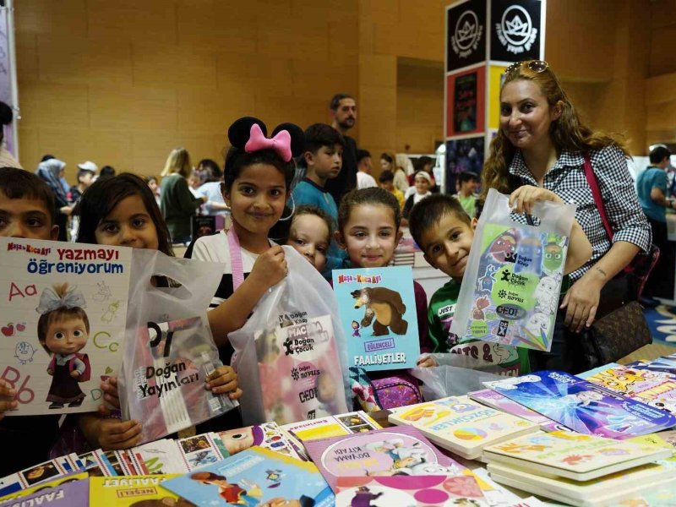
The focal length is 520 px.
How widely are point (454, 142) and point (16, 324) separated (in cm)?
471

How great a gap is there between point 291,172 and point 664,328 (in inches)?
182

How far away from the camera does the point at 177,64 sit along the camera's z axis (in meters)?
8.23

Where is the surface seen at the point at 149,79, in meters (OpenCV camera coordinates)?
(-2.91, -2.68, 8.05)

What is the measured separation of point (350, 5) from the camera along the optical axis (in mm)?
9260

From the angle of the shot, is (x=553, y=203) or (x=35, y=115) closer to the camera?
(x=553, y=203)

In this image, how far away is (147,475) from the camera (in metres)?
0.91

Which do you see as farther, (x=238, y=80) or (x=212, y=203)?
(x=238, y=80)

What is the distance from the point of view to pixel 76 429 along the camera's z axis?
3.81ft

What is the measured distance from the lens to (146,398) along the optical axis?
1.06 meters

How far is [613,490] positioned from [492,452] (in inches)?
7.8

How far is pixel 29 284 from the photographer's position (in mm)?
994

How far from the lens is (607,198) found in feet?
5.56

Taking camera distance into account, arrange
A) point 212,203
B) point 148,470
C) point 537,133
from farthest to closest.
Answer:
point 212,203
point 537,133
point 148,470

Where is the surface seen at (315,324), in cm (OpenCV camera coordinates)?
(-5, 17, 126)

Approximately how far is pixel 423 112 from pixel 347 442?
11.4 meters

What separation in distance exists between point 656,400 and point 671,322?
460 cm

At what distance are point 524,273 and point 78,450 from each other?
1.16m

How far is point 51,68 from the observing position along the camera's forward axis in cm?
751

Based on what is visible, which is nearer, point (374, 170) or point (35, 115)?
point (35, 115)

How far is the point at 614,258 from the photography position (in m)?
1.62

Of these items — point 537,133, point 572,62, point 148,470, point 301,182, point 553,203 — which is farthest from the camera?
point 572,62

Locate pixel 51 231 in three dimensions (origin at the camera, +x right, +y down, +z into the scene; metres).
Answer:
(-0.75, -0.06, 1.37)
